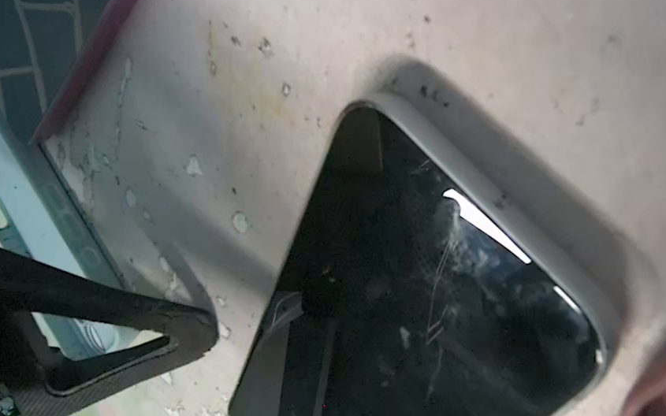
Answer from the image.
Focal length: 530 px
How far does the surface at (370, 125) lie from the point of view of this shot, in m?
It's 0.109 m away.

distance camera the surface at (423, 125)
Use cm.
It's about 10.7 cm away.

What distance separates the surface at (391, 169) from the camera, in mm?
I'd estimate 109 mm.

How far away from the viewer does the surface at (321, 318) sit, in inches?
Approximately 5.5 in.

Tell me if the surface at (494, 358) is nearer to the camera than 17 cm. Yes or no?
Yes

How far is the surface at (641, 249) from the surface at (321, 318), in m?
I'd say 0.080 m.

